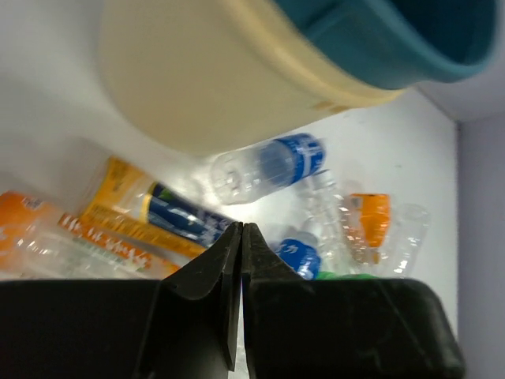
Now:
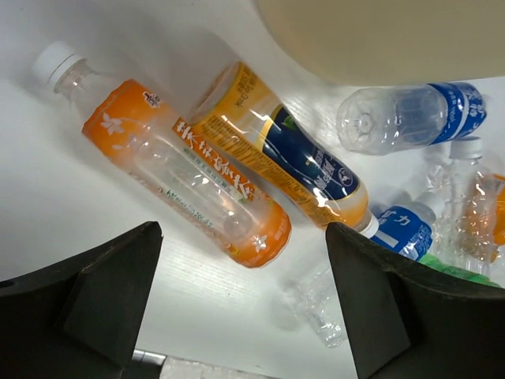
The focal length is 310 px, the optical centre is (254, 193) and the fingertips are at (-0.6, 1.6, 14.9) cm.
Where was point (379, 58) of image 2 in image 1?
[217, 132]
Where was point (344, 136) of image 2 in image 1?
[222, 194]
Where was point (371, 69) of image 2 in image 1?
[218, 140]
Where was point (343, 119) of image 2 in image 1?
[217, 181]
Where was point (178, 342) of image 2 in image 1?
out of view
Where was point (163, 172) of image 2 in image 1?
[56, 265]
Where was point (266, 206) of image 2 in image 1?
[164, 269]
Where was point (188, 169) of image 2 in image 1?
[81, 255]
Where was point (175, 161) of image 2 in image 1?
[66, 251]
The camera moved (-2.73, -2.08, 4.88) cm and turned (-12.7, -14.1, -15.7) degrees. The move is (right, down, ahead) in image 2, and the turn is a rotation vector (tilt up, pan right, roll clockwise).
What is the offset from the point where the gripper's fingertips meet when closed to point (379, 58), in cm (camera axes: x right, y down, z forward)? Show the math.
Same point in image 1: (217, 132)
Lens distortion: small
Corrected for the turn = (217, 132) rotated by (12.7, 14.1, 15.7) degrees = (323, 58)
Parallax in x = 323 - 379 = -56 px
Pixels from centre = 323 - 254 = 69 px
Depth = (focal length * move right - pixels from centre * move ahead) / parallax = (310 * (-2.73) - 69 * 4.88) / (-56) = (-846.3 - 336.72) / (-56) = -1183.02 / (-56) = 21.1 cm
Right of the camera = (x - centre x) * depth / focal length = (379 - 254) * 21.1 / 310 = 8.5 cm
Down from the camera = (y - centre y) * depth / focal length = (58 - 193) * 21.1 / 310 = -9.2 cm
From the fingertips = (right, down, depth) - fingertips = (8.5, -9.2, 21.1) - (-0.6, 1.6, 14.9) = (9.1, -10.8, 6.2) cm
Between the fingers? no
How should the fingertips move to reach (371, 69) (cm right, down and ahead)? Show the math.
Same point in image 1: (218, 140)
Lens distortion: small
Corrected for the turn = (218, 140) rotated by (12.7, 14.1, 15.7) degrees = (321, 67)
Parallax in x = 321 - 371 = -50 px
Pixels from centre = 321 - 254 = 67 px
Depth = (focal length * move right - pixels from centre * move ahead) / parallax = (310 * (-2.73) - 67 * 4.88) / (-50) = (-846.3 - 326.96) / (-50) = -1173.26 / (-50) = 23.5 cm
Right of the camera ~ 8.9 cm
Down from the camera ~ -9.5 cm
From the fingertips = (right, down, depth) - fingertips = (8.9, -9.5, 23.5) - (-0.6, 1.6, 14.9) = (9.5, -11.1, 8.6) cm
Between the fingers? no
